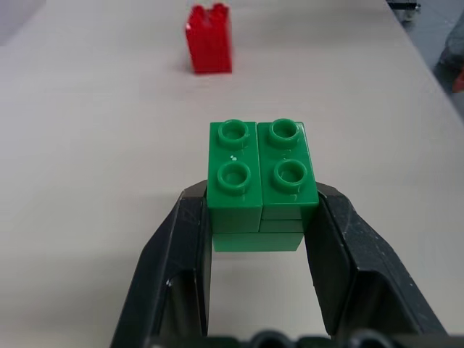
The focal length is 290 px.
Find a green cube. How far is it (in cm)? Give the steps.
Pixel: (261, 182)
Edge pixels: (208, 185), (316, 185)
Size in the image = 316 - 208 = 108 px
True size: about 3.2 cm
Depth = focal length * true size / size in the image = 290 * 3.2 / 108 = 8.6 cm
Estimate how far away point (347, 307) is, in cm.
6.7
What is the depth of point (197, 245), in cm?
6.6
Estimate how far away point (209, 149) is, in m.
0.092
